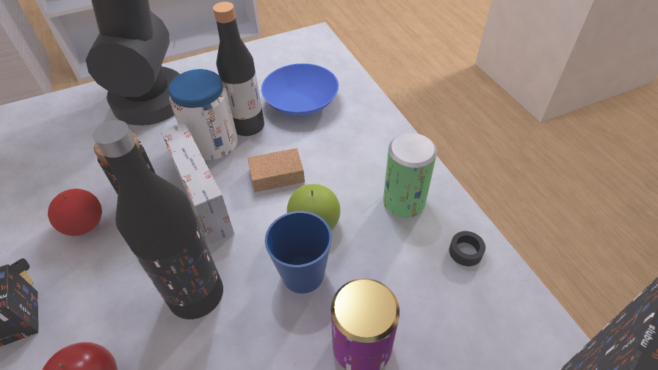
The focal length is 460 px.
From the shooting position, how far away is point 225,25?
67.8cm

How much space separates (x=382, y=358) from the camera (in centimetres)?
52.5

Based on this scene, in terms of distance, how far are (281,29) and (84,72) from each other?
885 millimetres

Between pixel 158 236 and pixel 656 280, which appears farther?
pixel 158 236

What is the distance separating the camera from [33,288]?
626 millimetres

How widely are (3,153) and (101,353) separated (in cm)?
49.9

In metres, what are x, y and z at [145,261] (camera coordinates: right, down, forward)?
(-0.199, 0.083, 0.497)

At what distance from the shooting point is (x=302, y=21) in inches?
87.07

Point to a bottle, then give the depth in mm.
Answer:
(160, 227), 461 mm

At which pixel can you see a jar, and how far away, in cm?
(204,111), 70.6 cm

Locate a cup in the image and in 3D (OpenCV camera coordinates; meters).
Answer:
[299,248], at (-0.041, 0.089, 0.645)

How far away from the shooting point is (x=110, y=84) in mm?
793

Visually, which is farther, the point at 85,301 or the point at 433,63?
the point at 433,63

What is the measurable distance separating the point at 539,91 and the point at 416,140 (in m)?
1.241

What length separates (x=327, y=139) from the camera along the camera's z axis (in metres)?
0.817

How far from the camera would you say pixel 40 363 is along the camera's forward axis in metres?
0.572

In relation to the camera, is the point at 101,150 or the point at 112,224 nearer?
the point at 101,150

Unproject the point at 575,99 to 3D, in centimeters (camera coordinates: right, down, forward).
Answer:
(91.0, -31.6, 169.6)

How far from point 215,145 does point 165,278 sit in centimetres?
29.6

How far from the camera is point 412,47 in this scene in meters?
2.050
